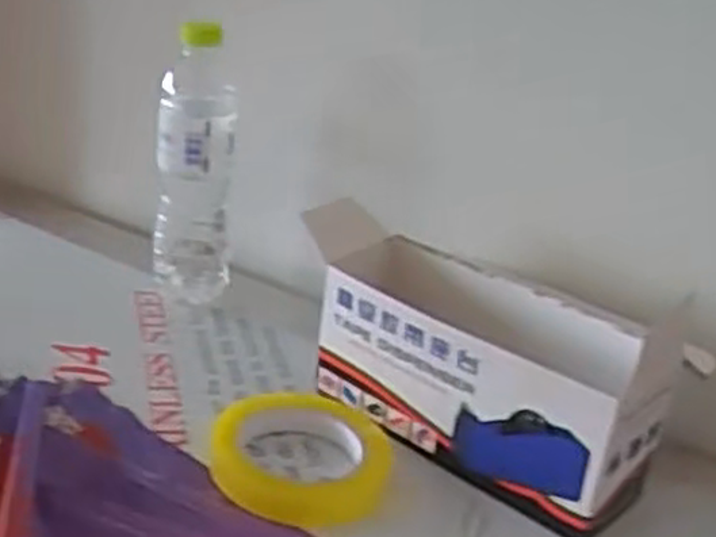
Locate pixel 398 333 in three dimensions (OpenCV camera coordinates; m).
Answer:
(0.023, 0.042, 0.633)

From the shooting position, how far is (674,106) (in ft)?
3.051

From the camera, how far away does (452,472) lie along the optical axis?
63.8 centimetres

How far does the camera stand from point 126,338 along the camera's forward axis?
0.743 m

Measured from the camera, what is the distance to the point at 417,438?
64.8 cm

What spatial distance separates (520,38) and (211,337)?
339mm

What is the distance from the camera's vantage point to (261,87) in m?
0.763

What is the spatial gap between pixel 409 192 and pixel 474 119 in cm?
9.4

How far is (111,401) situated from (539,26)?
0.443 metres

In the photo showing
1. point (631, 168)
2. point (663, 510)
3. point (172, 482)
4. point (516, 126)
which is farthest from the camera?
point (631, 168)

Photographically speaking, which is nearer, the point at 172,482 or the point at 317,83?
the point at 172,482

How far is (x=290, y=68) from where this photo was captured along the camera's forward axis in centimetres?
75.5

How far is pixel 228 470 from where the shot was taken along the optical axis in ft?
1.978

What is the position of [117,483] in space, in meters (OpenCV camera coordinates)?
(-0.146, 0.131, 0.569)

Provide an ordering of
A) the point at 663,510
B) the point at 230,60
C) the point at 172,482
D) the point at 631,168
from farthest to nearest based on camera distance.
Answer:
1. the point at 631,168
2. the point at 230,60
3. the point at 663,510
4. the point at 172,482

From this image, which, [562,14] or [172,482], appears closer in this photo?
[172,482]

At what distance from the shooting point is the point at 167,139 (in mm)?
726

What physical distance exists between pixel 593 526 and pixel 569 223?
1.544 ft

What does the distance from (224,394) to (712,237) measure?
1.923 ft

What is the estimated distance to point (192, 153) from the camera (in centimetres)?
72.9

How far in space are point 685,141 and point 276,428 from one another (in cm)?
52.4

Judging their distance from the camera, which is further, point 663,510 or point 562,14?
point 562,14

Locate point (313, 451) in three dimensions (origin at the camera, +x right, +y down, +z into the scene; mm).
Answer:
(-32, 121, 647)
